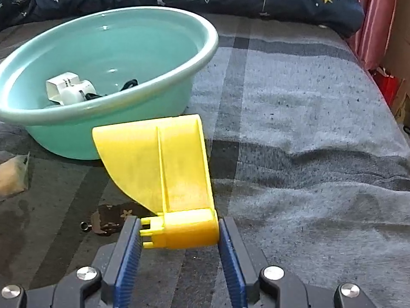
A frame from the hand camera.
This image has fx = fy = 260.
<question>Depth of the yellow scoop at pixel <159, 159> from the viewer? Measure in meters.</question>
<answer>Somewhere near 0.135 meters.</answer>
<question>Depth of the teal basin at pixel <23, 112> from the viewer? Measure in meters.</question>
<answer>Somewhere near 0.172 meters.</answer>
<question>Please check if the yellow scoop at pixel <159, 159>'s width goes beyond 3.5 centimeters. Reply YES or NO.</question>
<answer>YES</answer>
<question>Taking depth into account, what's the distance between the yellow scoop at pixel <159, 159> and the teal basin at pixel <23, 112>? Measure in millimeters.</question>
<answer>About 120 millimeters.</answer>
